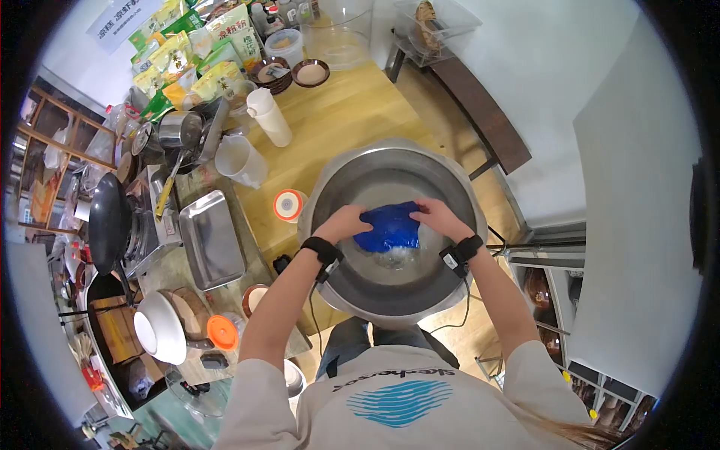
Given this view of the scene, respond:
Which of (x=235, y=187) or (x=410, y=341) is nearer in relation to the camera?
(x=410, y=341)

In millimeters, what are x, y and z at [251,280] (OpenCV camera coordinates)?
(-284, 172, 561)

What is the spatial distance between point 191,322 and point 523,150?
153.9 cm

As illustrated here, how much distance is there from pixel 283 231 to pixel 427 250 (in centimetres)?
39.0

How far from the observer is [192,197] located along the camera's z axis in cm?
60.0

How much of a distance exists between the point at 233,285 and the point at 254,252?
0.376ft

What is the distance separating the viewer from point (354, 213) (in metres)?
0.440

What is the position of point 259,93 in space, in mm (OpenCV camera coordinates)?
(-218, -278, 429)

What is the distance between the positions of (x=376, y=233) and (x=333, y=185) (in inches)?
6.03

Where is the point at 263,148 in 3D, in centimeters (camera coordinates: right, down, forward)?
(-29.1, -21.5, 65.4)

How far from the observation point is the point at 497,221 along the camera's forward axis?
1.304 m

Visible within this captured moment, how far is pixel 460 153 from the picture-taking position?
52.45 inches

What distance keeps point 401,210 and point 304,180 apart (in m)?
0.302

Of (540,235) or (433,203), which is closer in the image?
(433,203)

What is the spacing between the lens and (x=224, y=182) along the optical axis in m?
0.604

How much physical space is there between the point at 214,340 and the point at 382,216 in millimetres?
551

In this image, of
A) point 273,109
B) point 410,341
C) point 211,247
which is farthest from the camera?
point 211,247

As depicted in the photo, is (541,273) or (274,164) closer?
(274,164)

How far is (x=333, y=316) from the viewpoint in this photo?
1.909 ft

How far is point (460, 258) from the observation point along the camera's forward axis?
392 millimetres

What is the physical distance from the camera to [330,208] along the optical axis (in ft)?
1.860

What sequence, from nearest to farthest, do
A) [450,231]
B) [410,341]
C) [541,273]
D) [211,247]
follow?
[450,231]
[410,341]
[211,247]
[541,273]

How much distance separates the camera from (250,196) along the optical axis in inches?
24.05
